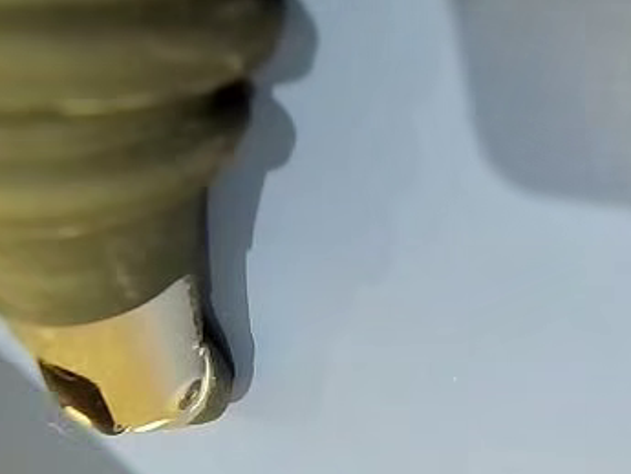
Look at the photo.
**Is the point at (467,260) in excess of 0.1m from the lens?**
no

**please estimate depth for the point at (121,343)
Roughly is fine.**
9cm

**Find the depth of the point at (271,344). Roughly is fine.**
9cm

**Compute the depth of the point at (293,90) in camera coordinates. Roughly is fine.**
8cm

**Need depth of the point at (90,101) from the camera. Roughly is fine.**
7cm

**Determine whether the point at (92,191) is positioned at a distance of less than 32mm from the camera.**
no

